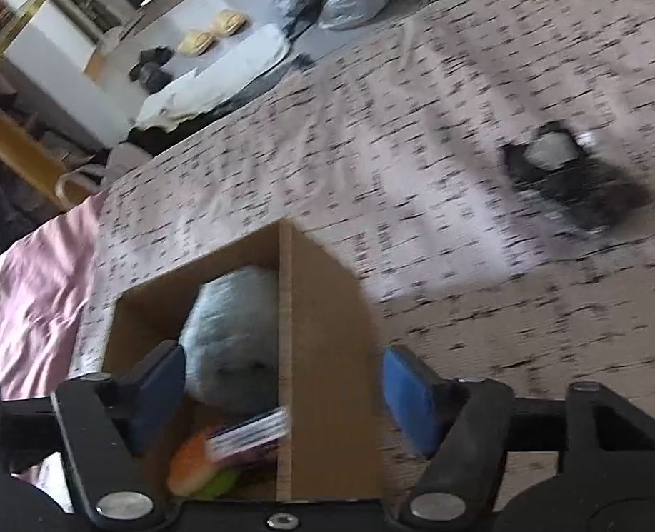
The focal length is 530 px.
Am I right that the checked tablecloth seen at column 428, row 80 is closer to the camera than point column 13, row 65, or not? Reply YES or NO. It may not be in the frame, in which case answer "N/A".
N/A
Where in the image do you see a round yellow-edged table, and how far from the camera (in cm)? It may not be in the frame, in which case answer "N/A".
N/A
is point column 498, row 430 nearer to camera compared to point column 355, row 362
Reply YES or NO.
YES
